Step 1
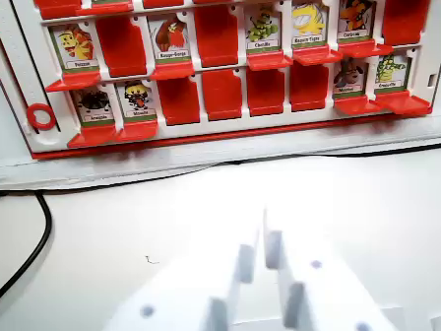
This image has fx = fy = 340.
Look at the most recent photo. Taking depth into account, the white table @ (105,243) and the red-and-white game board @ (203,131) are 12 centimetres apart.
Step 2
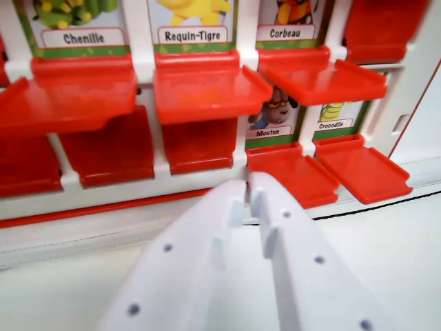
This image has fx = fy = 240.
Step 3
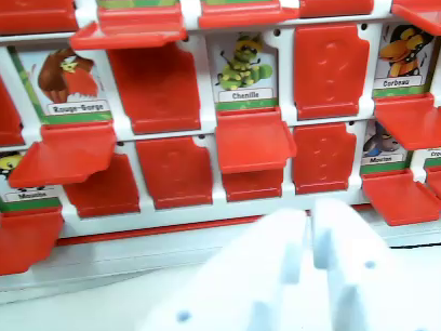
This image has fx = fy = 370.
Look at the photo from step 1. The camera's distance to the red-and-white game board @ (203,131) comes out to 27 centimetres.
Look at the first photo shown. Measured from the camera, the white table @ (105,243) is 27 centimetres away.
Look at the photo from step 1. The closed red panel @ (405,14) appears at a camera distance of 24 centimetres.
